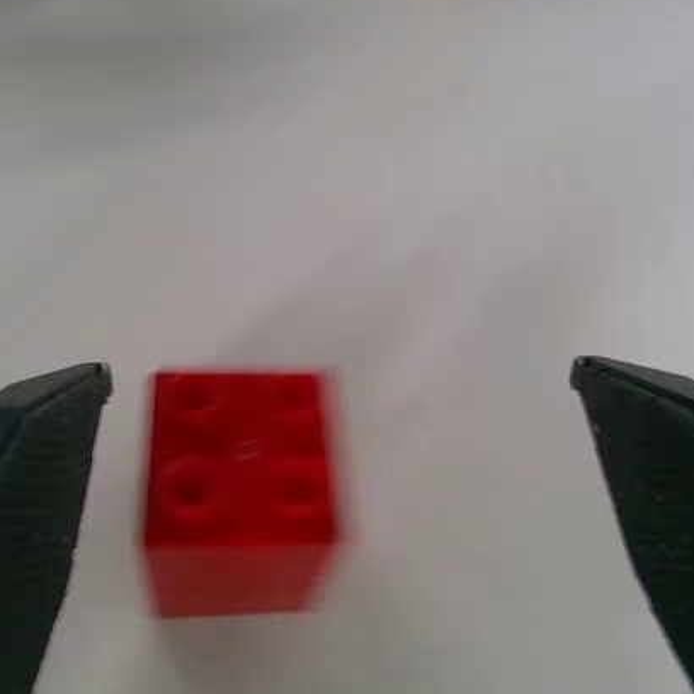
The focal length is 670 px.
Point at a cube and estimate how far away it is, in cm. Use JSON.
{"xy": [240, 489], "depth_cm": 11.2}
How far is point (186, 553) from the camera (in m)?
0.11
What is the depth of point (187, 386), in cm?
12.3
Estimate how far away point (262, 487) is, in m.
0.11
